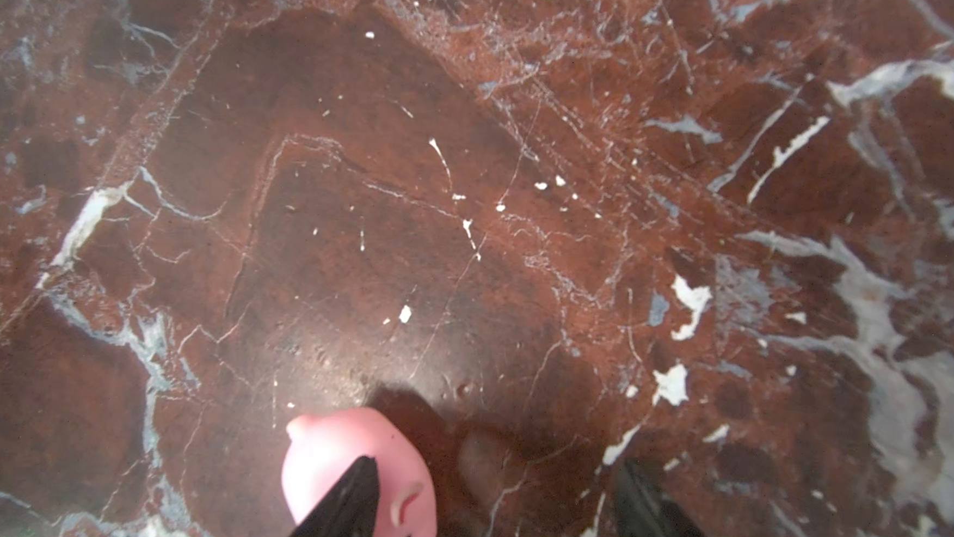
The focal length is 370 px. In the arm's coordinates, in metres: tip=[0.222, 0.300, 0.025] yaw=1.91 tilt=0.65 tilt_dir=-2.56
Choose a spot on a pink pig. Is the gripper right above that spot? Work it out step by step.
Pink pig: at (328, 441)
Where the gripper would land: (497, 451)
Offset right in the image ≈ -0.043 m
Offset up in the image ≈ 0.007 m
Image right, in the arm's axes = (cos(yaw), sin(yaw)) = (cos(1.91), sin(1.91)) = (-0.333, 0.943)
Image up, in the arm's axes = (-sin(yaw), cos(yaw)) = (-0.943, -0.333)
Move = offset right × image right + offset up × image up = -0.043 × (-0.333, 0.943) + 0.007 × (-0.943, -0.333) = (0.008, -0.043) m
Target = tip + move = (0.222, 0.300) + (0.008, -0.043) = (0.230, 0.257) m
Distance to move = √(0.008² + (-0.043)²) = 0.044 m
Lined up (within 0.02 m)? 0.044 ≥ 0.02, so no
